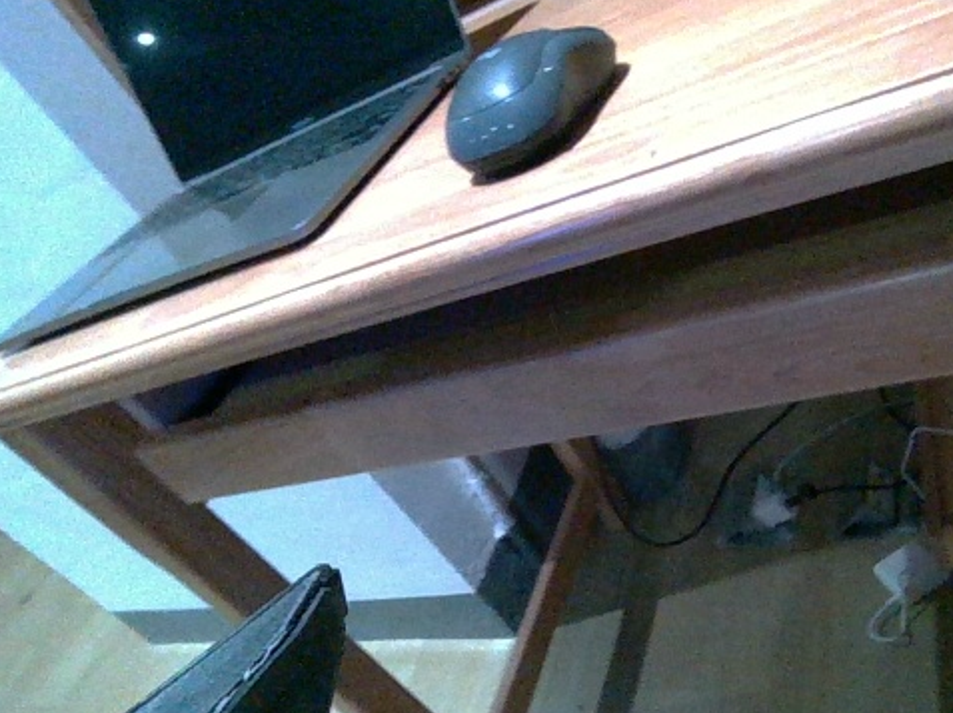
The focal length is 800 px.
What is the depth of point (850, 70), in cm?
25.7
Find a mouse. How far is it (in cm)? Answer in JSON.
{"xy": [520, 98], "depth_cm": 30.8}
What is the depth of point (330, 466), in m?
0.42
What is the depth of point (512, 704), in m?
1.04
